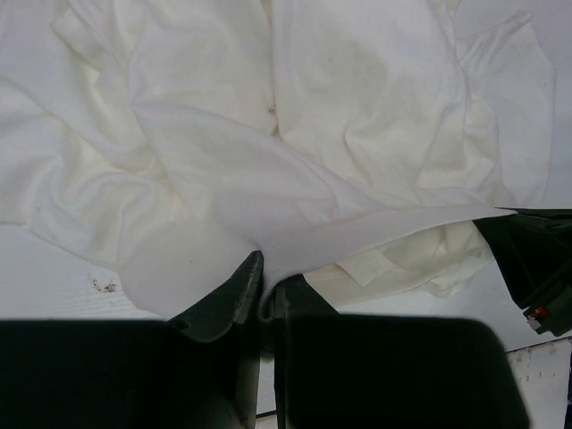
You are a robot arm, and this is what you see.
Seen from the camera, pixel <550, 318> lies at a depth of 217 mm.
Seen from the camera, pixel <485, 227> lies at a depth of 268 mm.
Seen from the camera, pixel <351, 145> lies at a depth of 247 mm.
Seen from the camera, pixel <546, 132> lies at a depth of 346 mm.
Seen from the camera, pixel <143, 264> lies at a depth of 237 mm.
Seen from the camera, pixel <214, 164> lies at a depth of 215 mm.
